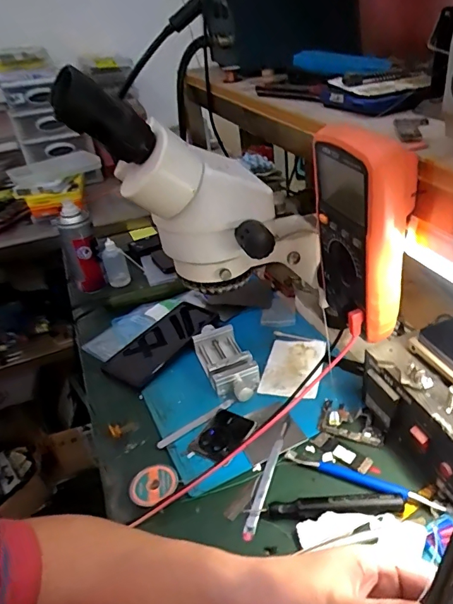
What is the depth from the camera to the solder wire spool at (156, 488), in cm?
44.6
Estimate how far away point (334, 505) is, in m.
0.407
